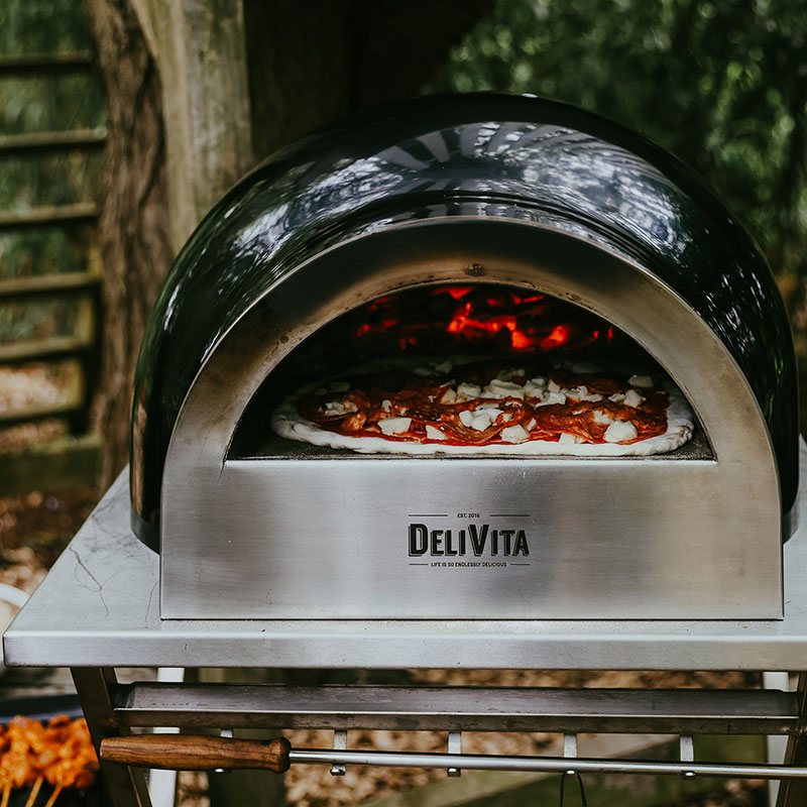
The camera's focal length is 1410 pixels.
Based on this photo, what's the distance between the black pizza oven dome @ <474, 230> and the horizontal metal bar @ <464, 707>? (Unit: inches) Just the number.
15.4

I wonder which is bigger, the pizza crust or the horizontal metal bar @ <464, 707>.
horizontal metal bar

